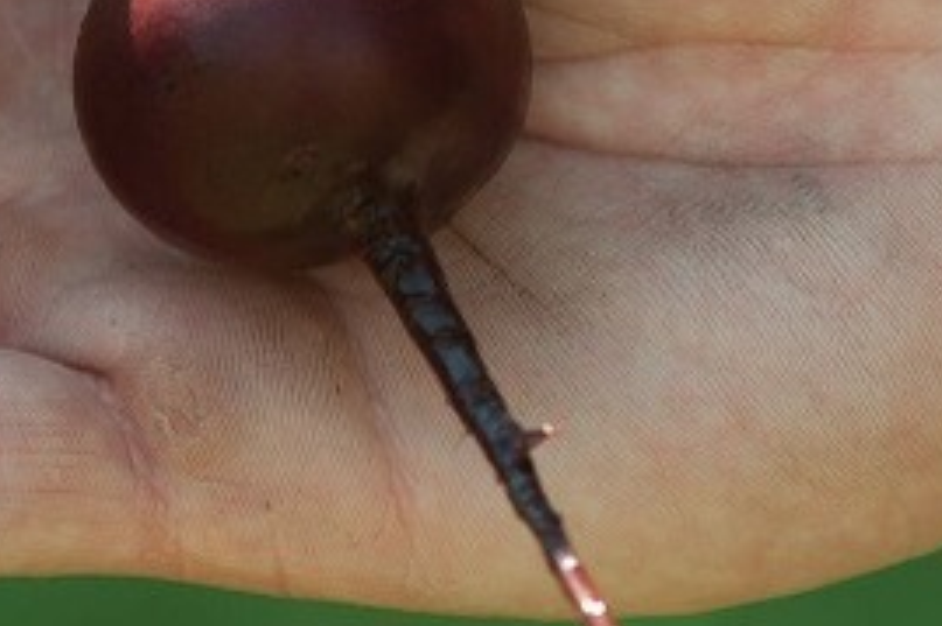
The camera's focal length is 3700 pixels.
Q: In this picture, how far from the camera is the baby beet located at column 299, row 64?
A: 307 mm
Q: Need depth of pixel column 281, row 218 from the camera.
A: 312 mm
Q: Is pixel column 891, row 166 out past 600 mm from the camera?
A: nope
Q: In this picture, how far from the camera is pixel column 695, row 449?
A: 340 mm
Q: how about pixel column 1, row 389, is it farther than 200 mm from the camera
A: yep
